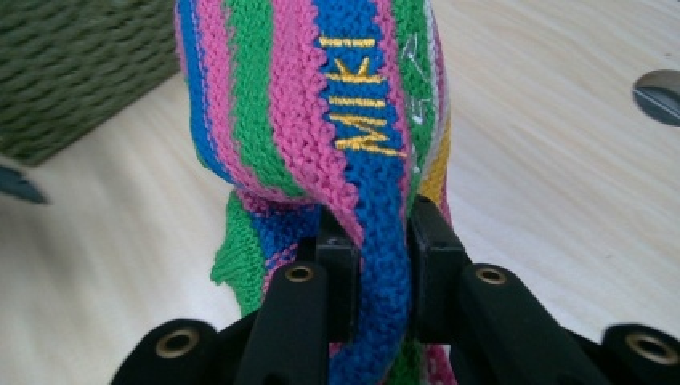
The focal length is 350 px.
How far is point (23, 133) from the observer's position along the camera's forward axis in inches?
11.04

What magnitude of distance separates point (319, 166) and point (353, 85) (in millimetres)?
19

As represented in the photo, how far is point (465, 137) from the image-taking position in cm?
25.5

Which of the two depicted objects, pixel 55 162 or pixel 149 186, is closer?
pixel 149 186

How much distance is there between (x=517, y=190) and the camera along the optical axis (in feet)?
0.769

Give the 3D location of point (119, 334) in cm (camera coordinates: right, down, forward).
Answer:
(-15.2, 9.8, 23.9)

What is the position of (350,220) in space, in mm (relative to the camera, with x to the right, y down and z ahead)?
(2, 6, 77)

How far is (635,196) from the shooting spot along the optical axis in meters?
0.222

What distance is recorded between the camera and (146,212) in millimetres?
273

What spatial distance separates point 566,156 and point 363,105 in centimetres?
22.1

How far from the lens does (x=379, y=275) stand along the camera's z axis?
0.075 m

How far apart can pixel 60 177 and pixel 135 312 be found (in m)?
0.150

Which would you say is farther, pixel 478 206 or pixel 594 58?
pixel 594 58

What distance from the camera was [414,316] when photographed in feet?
0.249

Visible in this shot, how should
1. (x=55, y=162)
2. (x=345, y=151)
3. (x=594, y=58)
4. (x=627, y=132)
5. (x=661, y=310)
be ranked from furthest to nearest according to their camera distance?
(x=55, y=162) → (x=594, y=58) → (x=627, y=132) → (x=661, y=310) → (x=345, y=151)

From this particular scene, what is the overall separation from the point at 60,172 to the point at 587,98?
43.1 cm

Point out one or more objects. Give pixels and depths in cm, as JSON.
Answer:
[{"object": "basket", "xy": [72, 64], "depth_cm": 27.0}, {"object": "cloth", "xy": [321, 121], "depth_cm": 7.7}]

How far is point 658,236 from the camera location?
0.692ft
